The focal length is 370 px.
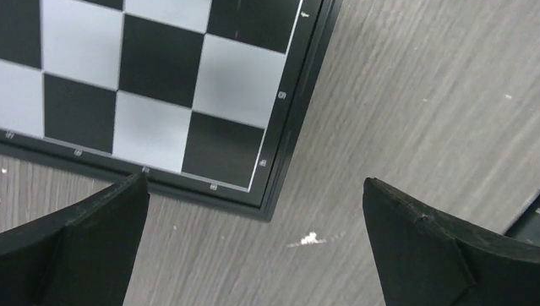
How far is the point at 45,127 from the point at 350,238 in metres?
0.184

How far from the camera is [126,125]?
19.1cm

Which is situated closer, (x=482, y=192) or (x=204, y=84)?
(x=204, y=84)

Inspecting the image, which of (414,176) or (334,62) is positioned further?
(414,176)

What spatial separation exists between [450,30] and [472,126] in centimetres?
5.1

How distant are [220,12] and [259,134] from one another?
0.063 meters

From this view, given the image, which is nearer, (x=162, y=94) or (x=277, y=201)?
(x=162, y=94)

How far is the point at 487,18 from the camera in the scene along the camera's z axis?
0.532ft

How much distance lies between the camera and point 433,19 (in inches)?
6.44

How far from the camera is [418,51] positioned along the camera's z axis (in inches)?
6.71

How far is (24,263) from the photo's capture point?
0.229ft

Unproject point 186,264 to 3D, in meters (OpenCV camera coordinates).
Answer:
(-0.055, 0.072, 0.239)

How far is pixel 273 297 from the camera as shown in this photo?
9.74 inches

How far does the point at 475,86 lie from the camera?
6.94 inches

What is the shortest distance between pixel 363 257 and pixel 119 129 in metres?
0.161

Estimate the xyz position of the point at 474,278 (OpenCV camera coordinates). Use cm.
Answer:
(4.1, 2.5, 7.5)

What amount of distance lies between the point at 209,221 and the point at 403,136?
12.1 cm

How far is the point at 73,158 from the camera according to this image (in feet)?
0.662

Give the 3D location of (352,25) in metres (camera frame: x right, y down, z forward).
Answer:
(0.038, -0.059, 0.167)

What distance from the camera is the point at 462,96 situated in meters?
0.179

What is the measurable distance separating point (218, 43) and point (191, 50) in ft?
0.045
